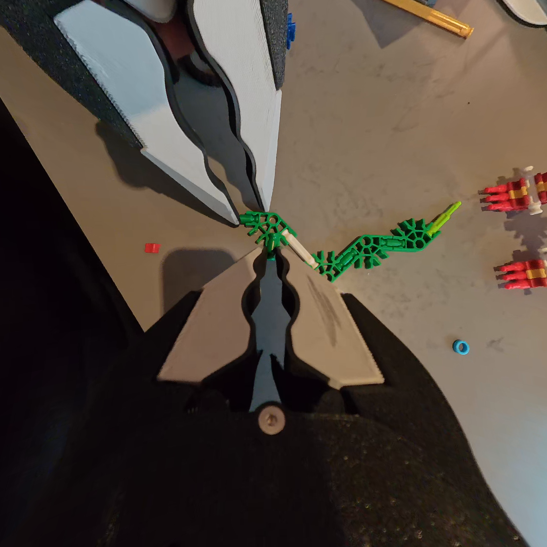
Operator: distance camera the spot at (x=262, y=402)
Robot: about 15.0 cm
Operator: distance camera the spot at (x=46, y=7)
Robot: about 7.1 cm
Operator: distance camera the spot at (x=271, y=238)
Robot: about 15.4 cm
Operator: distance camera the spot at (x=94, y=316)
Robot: about 17.4 cm
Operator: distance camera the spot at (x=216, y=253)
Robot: about 15.8 cm
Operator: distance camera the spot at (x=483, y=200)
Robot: about 17.3 cm
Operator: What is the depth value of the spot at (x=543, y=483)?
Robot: about 15.5 cm
